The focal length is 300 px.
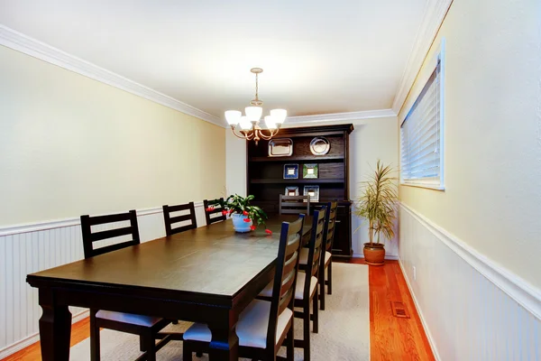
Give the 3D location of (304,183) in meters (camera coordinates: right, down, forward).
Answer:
(0.58, 0.05, 5.17)

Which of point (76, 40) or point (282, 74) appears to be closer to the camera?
point (76, 40)

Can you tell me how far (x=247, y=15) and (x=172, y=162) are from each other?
2.55 m

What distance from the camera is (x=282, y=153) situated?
5.30 m

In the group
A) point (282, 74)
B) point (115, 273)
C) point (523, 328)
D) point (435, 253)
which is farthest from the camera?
point (282, 74)

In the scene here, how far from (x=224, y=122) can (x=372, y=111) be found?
2543mm

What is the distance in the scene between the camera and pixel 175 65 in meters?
2.92

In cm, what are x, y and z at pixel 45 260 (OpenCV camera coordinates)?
(-189, 67, 255)

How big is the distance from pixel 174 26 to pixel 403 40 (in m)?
1.78

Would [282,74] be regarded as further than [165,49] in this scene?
Yes

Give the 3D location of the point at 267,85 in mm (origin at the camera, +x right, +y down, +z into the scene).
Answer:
(-37, -1101, 3518)

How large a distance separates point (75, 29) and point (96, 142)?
3.63ft

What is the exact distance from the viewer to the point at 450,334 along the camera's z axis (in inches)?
67.7

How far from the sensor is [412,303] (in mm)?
2994

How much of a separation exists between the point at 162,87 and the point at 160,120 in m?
0.52

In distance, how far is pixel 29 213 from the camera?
7.99 feet

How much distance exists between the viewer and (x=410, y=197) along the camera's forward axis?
340 centimetres

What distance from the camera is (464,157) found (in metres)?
1.51

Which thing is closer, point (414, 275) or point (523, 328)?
point (523, 328)

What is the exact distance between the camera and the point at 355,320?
2.65 metres

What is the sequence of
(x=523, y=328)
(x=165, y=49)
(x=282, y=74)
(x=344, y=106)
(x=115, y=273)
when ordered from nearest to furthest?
(x=523, y=328) < (x=115, y=273) < (x=165, y=49) < (x=282, y=74) < (x=344, y=106)

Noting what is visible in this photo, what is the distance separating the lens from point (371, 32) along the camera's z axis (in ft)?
7.54

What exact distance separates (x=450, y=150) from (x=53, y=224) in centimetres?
307
